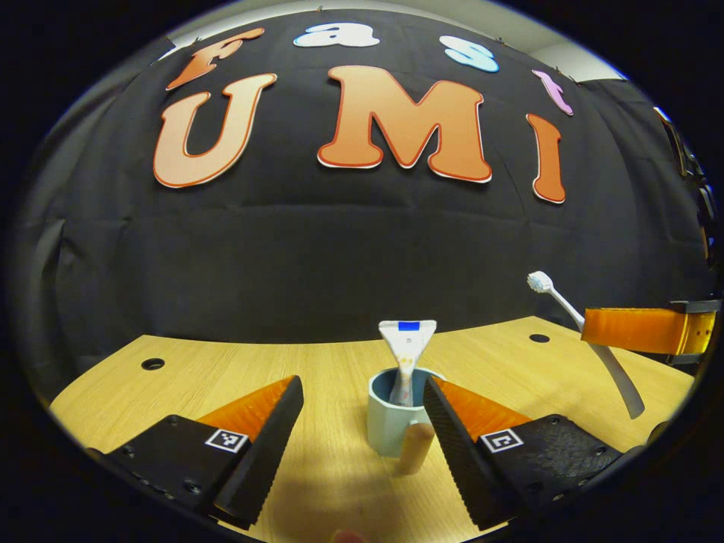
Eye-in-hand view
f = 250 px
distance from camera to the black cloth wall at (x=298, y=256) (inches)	18.8
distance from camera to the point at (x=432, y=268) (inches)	20.3
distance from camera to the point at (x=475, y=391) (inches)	12.5
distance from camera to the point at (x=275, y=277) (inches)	19.0
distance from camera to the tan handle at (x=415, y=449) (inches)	5.4
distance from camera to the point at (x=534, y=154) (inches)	18.1
